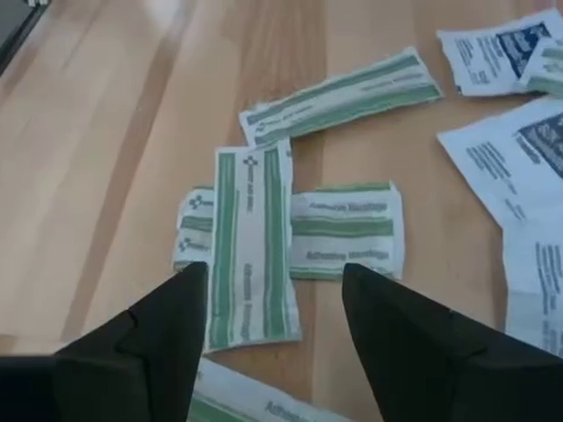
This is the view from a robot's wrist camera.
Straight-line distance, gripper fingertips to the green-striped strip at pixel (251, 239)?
about 4.1 cm
